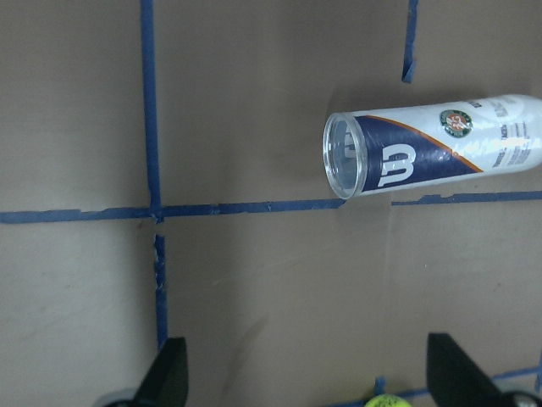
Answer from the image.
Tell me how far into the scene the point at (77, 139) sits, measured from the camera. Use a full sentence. The picture puts the point at (77, 139) at a depth of 330 mm.
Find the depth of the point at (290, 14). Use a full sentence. The camera is separated from the point at (290, 14) by 352 mm.
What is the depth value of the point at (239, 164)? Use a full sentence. The distance from the camera to the point at (239, 164) comes out to 369 mm.
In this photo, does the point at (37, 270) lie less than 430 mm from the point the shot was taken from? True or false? true
